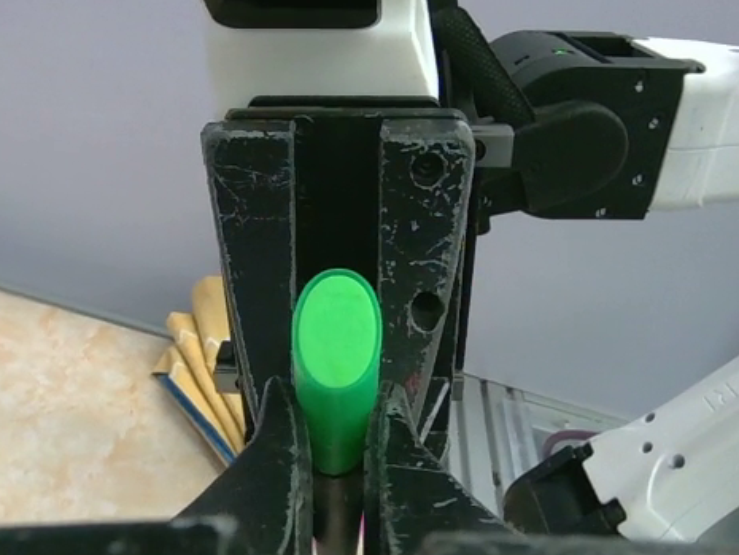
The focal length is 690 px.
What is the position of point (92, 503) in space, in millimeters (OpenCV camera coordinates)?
(-191, 156, 459)

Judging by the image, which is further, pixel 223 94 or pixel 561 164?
pixel 561 164

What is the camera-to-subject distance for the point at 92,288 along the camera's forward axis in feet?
2.324

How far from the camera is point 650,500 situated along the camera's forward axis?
0.365m

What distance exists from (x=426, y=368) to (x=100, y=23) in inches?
21.51

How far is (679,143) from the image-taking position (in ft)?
0.839

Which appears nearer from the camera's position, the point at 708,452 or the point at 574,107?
the point at 574,107

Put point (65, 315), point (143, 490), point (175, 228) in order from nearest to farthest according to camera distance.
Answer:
1. point (143, 490)
2. point (65, 315)
3. point (175, 228)

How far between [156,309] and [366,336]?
2.099 ft

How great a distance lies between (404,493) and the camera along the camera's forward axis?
86 mm

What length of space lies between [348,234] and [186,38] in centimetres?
48.4

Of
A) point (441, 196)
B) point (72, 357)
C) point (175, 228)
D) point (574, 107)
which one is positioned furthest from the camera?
point (175, 228)

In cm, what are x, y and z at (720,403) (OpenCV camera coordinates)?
(18.5, 6.7, 36.6)

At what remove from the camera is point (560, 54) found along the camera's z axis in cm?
25.4

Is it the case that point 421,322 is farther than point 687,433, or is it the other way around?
point 687,433

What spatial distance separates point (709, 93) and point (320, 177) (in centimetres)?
15.9

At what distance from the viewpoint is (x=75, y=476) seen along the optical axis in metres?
0.474

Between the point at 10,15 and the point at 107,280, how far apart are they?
26.0 cm

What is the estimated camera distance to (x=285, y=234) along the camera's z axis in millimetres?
164

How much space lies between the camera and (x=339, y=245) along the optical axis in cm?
17.8

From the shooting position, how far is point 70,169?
0.652 metres

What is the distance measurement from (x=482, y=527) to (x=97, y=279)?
0.695m

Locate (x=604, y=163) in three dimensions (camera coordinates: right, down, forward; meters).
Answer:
(0.082, -0.040, 0.245)
